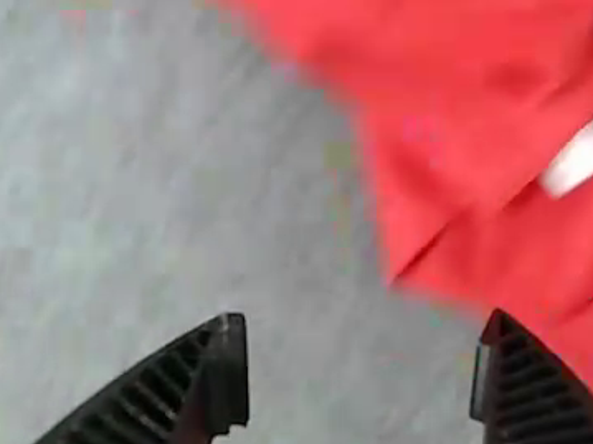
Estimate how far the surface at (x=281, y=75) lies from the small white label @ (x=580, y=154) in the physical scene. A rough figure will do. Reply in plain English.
The direct distance between the small white label @ (x=580, y=154) and the surface at (x=281, y=75) works out to 4 in.
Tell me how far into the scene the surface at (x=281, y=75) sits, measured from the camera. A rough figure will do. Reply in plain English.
The distance from the camera to the surface at (x=281, y=75) is 9 in.
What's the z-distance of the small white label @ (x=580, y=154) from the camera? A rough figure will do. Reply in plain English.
The distance from the camera to the small white label @ (x=580, y=154) is 9 in.
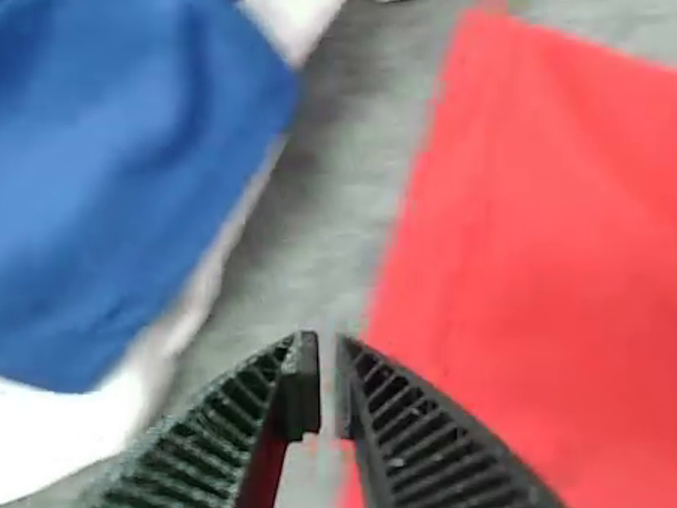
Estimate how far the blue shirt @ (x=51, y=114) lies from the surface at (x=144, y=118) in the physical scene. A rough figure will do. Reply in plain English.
The direct distance between the surface at (x=144, y=118) and the blue shirt @ (x=51, y=114) works out to 1 in.
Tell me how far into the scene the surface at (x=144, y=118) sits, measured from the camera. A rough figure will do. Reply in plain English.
The distance from the camera to the surface at (x=144, y=118) is 7 in.
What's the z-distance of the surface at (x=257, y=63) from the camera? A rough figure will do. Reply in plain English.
The distance from the camera to the surface at (x=257, y=63) is 7 in.
